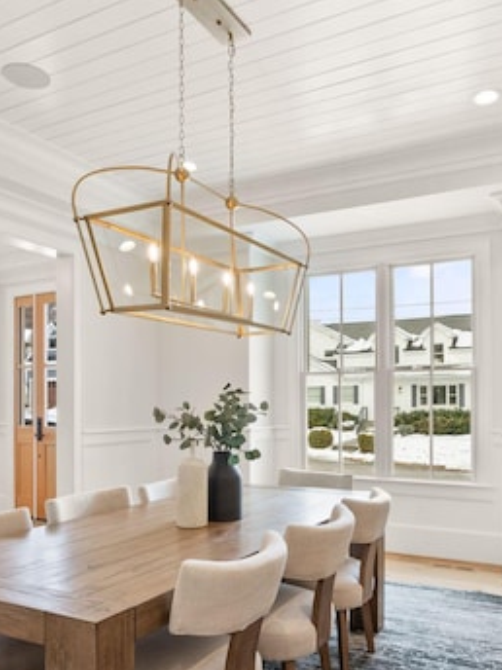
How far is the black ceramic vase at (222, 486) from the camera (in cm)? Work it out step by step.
Endpoints: (224, 450), (224, 523)
Actual size ≈ 32.5 cm
Size in pixels = 523 − 450 = 73 px
Focal length ≈ 600 px
Distance from the camera = focal length × actual size / size in pixels = 600 × 32.5 / 73 = 267.1 cm
